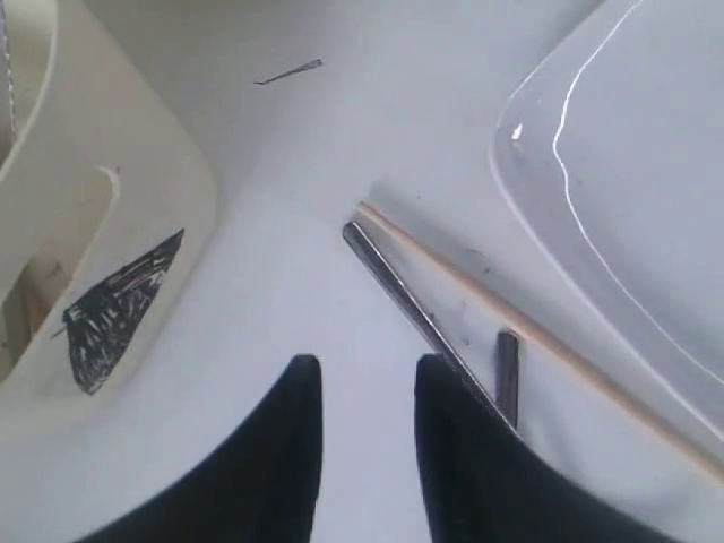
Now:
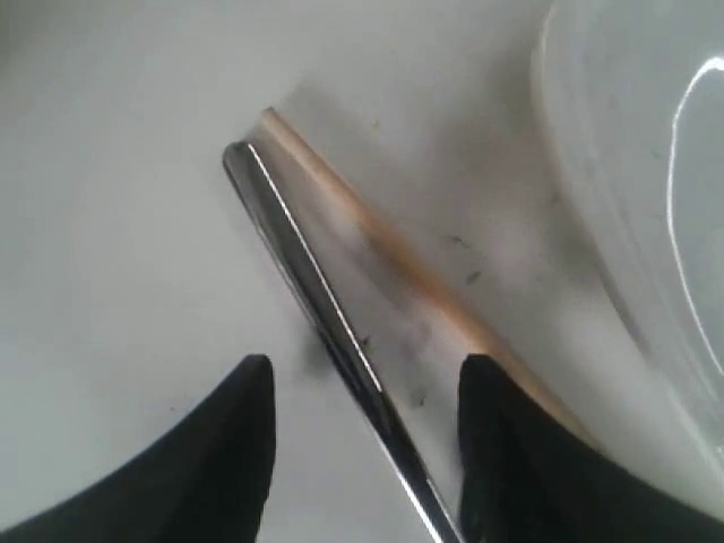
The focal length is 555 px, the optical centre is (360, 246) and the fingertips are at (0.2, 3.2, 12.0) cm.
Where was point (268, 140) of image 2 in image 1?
[364, 218]
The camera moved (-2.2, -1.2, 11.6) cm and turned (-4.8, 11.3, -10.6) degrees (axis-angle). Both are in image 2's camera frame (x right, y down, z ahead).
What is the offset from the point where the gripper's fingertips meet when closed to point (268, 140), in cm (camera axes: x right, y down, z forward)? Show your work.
Same point in image 1: (364, 218)
Lens distortion: small
With the camera's turn undone = (364, 218) rotated by (4.8, -11.3, 10.6) degrees = (263, 161)
Parallax in y = 161 - 140 = 21 px
Pixels from centre = 161 - 246 = -85 px
Depth = (focal length · move down - pixels from centre · move ahead) / parallax = (555 · (-1.2) - (-85) · 11.6) / 21 = (-666 - (-986)) / 21 = 320 / 21 = 15.2 cm
Right of the camera = (x - centre x) · depth / focal length = (268 - 360) · 15.2 / 555 = -2.5 cm
Down from the camera = (y - centre y) · depth / focal length = (140 - 246) · 15.2 / 555 = -2.9 cm
From the fingertips = (right, down, depth) - fingertips = (-2.5, -2.9, 15.2) - (0.2, 3.2, 12.0) = (-2.7, -6.1, 3.2) cm
If I closed now, would that point be between the fingertips? no
